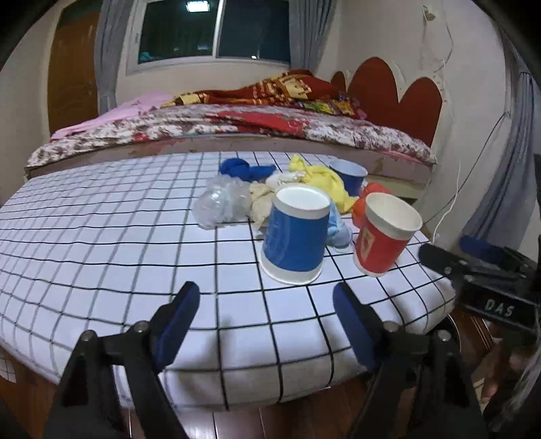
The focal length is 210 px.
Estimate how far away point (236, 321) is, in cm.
16.7
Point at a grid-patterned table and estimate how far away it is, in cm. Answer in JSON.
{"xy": [101, 236], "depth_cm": 22.7}
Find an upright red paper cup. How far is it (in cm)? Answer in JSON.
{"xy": [385, 232], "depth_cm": 17.7}
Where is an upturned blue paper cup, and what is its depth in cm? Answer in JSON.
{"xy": [296, 232], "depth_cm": 17.6}
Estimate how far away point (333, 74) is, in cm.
156.1
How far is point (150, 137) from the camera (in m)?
0.50
